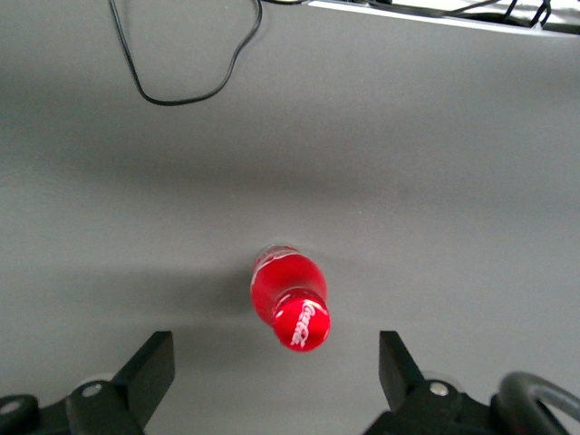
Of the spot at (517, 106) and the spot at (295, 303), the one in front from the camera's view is the spot at (295, 303).
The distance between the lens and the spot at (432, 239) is 35cm.
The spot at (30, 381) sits 31cm from the camera.
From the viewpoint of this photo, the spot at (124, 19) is 32cm away.
